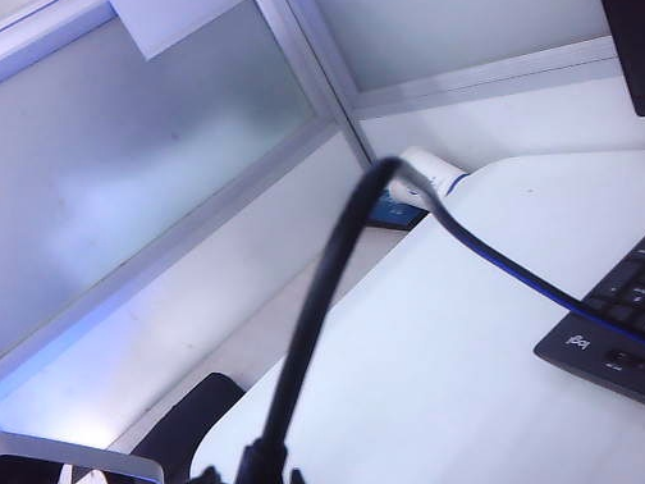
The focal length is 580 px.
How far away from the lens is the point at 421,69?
2.313 feet

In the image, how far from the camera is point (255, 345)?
707 millimetres

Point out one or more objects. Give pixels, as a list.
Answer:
- data cable (316, 324)

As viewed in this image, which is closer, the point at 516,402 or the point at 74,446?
the point at 74,446

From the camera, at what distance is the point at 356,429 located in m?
0.424

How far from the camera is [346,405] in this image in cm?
45.1

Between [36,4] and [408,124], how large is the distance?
448 mm

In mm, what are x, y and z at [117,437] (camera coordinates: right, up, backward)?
(-246, -234, -690)

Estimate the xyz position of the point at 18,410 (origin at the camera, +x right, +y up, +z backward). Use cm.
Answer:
(-33.2, -18.4, -62.8)

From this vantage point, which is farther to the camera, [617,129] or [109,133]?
[109,133]

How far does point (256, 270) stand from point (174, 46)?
0.298m

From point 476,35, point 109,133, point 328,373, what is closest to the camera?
point 328,373

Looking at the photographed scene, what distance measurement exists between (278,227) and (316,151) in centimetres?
12.1

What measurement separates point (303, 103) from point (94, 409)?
0.483 m

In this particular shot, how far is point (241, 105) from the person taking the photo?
77.2 centimetres

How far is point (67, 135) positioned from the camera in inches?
25.68

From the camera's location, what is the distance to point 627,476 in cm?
29.9

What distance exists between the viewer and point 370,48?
0.743m
